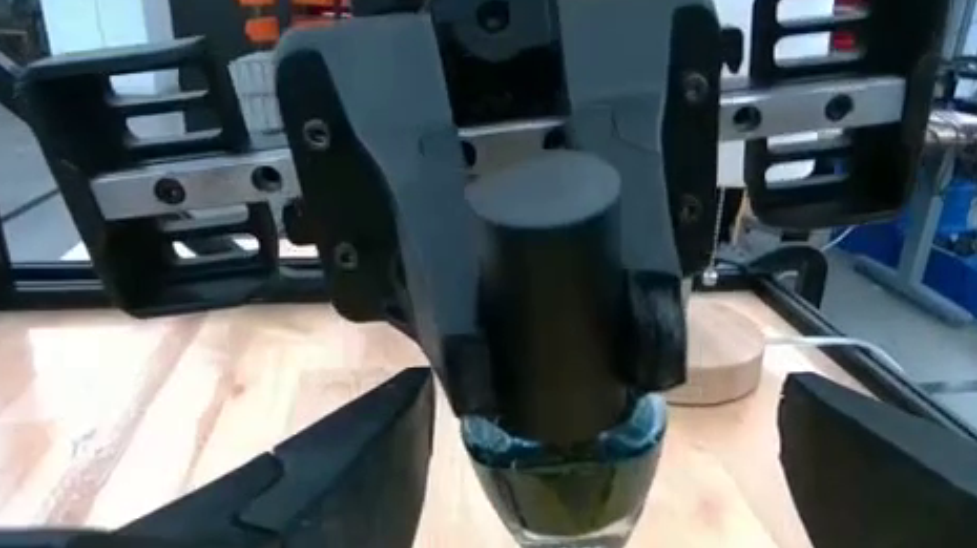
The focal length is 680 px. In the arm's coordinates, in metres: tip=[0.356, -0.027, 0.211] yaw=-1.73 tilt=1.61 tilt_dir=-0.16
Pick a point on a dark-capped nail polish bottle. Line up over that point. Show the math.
Dark-capped nail polish bottle: at (564, 465)
Where the gripper would land: (601, 393)
Error right in the image ≈ -0.008 m
Error up in the image ≈ -0.028 m
Image right, in the arm's axes = (cos(yaw), sin(yaw)) = (cos(-1.73), sin(-1.73)) = (-0.159, -0.987)
Image up, in the arm's axes = (-sin(yaw), cos(yaw)) = (0.987, -0.159)
Move = error right · image right + error up · image up = -0.008 · (-0.159, -0.987) + (-0.028) · (0.987, -0.159) = (-0.026, 0.012) m
Target = tip + move = (0.356, -0.027) + (-0.026, 0.012) = (0.330, -0.015) m
Length of the move = √((-0.026)² + 0.012²) = 0.029 m
Already lined up (within 0.02 m)? 0.029 ≥ 0.02, so no
